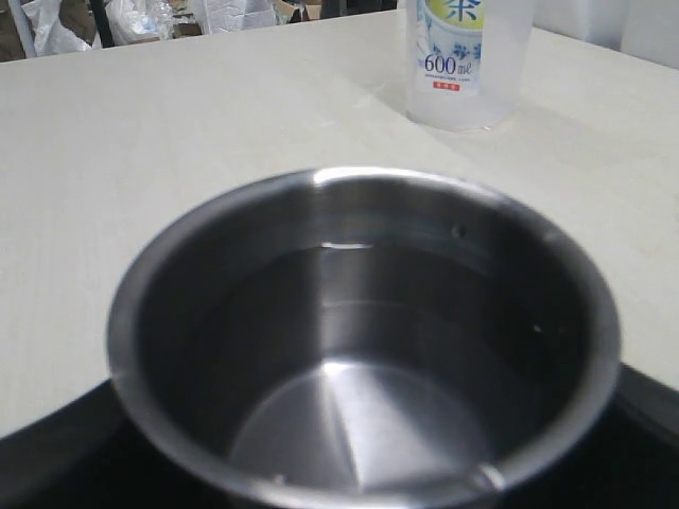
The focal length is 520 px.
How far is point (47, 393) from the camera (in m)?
0.173
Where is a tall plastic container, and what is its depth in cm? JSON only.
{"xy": [465, 53], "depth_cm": 30.5}
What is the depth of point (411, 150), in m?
0.315
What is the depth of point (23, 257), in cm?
23.6
